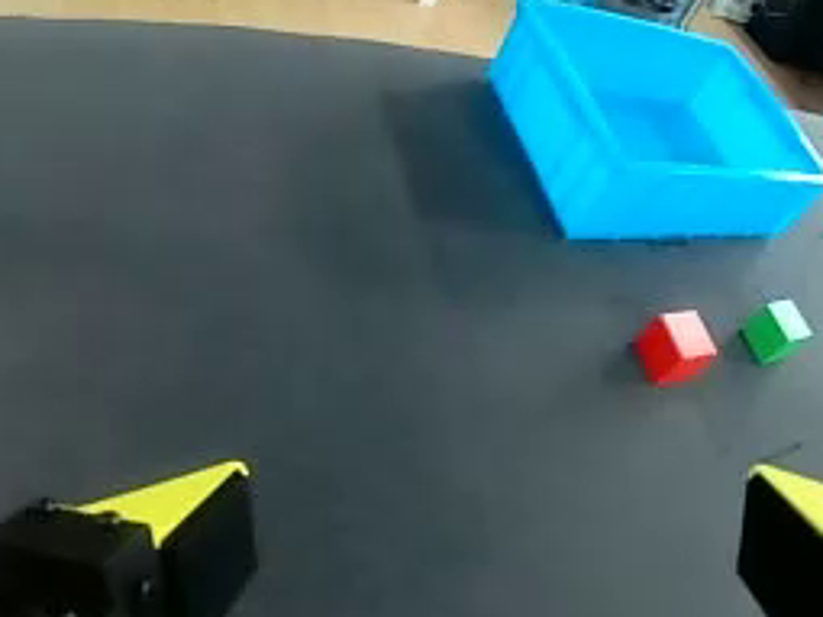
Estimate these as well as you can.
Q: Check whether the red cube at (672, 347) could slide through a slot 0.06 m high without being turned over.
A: yes
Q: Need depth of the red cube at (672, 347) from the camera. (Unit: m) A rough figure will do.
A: around 0.36 m
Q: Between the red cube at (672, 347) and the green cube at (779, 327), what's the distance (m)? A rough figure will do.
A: around 0.10 m
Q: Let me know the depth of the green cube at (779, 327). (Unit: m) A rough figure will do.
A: around 0.40 m
